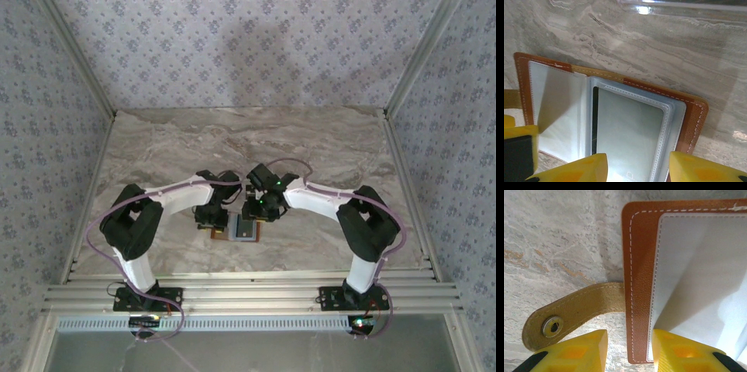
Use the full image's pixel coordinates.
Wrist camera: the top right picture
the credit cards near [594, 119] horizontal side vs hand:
Left
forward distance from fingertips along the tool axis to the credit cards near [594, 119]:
1.4 in
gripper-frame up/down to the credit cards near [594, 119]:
Up by 0.2 in
